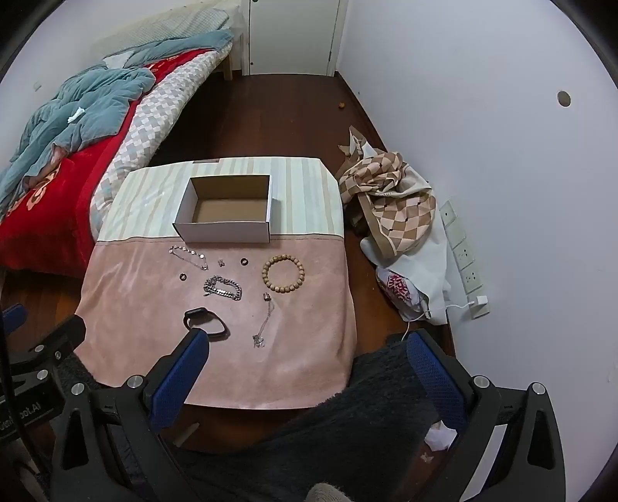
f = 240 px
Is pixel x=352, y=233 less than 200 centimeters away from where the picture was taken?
Yes
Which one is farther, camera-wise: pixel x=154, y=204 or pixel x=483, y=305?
Pixel x=483, y=305 is the more distant one.
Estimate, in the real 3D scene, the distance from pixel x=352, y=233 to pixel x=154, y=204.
Close to 77.7 centimeters.
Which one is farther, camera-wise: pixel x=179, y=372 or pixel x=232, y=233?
Pixel x=232, y=233, I'd say.
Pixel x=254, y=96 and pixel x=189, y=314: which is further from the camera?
Pixel x=254, y=96 is deeper.
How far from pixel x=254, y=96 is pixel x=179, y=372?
Roughly 202.0 centimeters in a straight line.
